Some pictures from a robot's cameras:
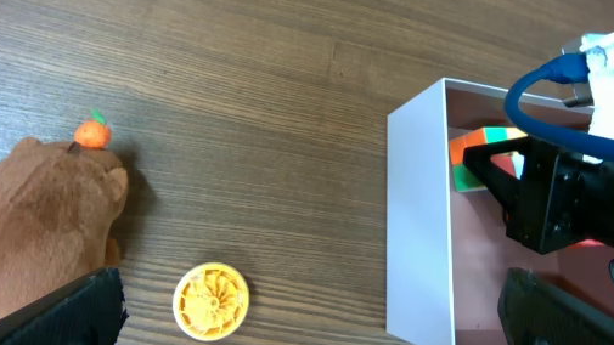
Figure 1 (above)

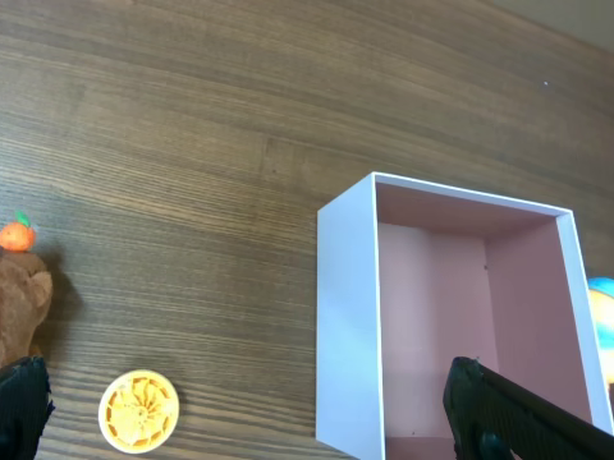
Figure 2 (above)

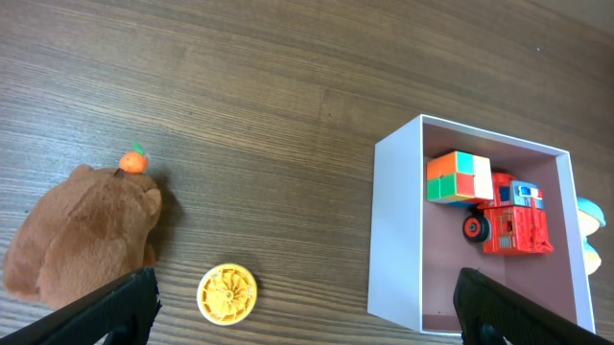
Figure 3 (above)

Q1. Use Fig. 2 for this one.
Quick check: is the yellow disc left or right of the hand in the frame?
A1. left

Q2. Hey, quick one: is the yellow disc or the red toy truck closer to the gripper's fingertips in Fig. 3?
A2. the yellow disc

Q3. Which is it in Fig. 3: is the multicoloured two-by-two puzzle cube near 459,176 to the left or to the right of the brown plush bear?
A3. right

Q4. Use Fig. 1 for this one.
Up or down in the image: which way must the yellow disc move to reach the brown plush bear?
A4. up

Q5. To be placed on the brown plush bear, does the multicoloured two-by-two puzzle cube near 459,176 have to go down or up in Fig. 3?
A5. down

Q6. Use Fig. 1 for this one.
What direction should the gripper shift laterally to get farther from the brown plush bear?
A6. right

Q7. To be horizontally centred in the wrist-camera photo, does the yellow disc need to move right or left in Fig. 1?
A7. right

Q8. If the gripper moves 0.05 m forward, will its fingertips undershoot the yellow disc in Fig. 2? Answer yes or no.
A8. yes

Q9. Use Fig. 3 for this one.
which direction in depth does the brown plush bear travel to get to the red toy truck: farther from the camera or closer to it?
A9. farther

